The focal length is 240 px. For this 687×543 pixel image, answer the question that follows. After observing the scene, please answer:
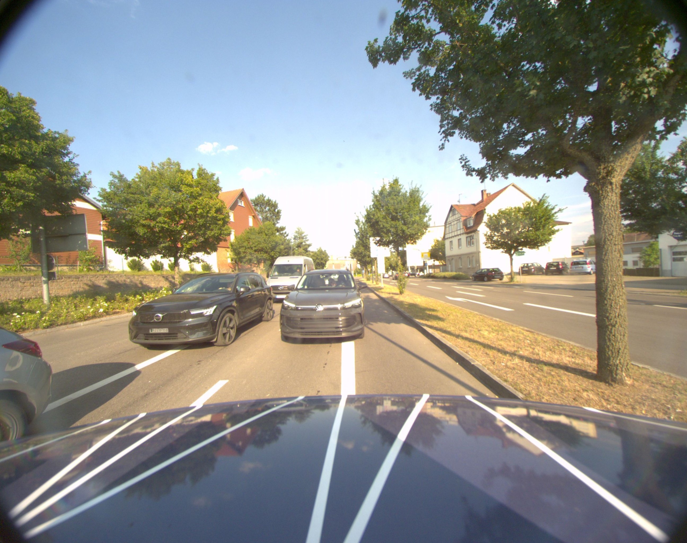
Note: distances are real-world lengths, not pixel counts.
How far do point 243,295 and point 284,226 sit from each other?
4029cm

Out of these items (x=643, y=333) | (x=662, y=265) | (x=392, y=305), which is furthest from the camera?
(x=662, y=265)

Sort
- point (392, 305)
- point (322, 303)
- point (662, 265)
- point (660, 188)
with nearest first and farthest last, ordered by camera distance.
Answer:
1. point (322, 303)
2. point (392, 305)
3. point (660, 188)
4. point (662, 265)

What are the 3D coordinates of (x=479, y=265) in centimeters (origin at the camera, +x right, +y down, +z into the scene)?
(1847, -118, 3299)

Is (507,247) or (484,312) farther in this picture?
(507,247)

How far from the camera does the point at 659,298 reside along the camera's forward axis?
10748 millimetres

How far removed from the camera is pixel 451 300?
40.5 ft

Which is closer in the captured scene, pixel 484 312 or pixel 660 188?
pixel 484 312

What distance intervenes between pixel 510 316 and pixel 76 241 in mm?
15998

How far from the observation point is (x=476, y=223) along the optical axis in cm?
3377

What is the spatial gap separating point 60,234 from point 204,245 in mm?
8352

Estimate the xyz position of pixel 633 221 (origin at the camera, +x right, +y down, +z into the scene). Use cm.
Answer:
(1493, -272, 1249)

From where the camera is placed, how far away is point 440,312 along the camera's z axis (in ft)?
27.8

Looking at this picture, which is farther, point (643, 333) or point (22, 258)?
point (22, 258)

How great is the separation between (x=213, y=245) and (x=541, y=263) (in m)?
39.0

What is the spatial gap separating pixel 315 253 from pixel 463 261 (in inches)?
1072

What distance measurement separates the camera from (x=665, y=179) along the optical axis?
11255 mm

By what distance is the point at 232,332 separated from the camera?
554cm

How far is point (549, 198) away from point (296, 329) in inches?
982

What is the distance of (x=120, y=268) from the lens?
22.0 metres

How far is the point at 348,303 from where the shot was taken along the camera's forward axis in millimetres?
5064

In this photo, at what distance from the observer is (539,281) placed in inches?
882

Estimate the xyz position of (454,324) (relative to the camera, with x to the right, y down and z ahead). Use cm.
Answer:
(299, 136, 656)
